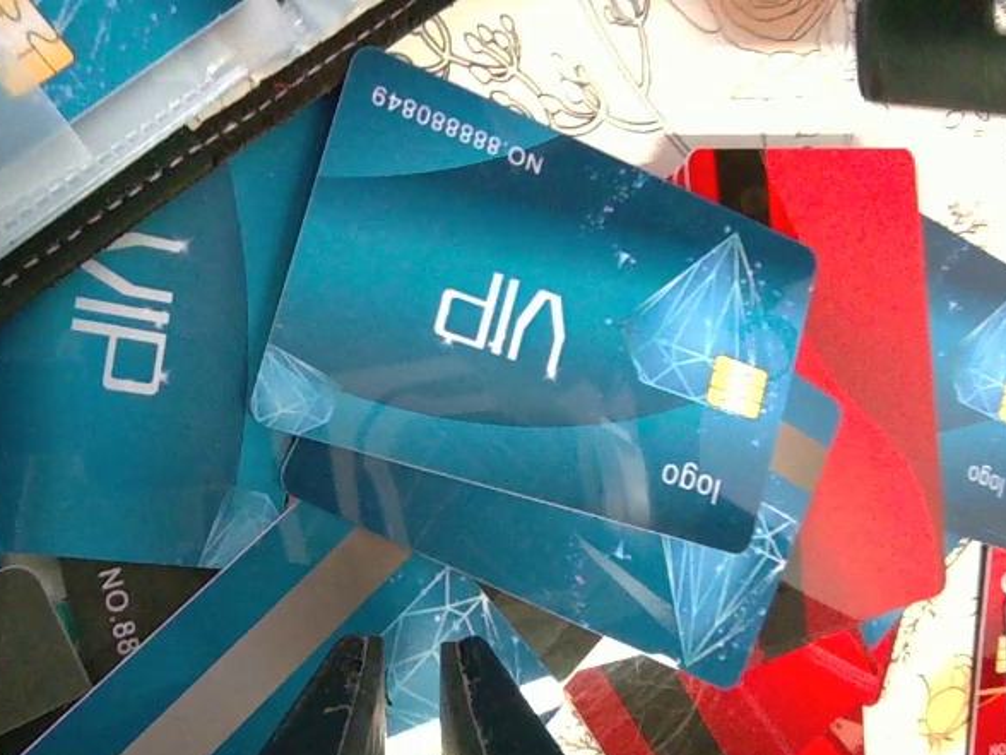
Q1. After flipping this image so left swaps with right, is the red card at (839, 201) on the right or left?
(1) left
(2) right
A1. 1

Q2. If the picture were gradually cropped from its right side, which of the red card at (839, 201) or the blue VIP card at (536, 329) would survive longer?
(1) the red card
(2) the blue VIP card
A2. 2

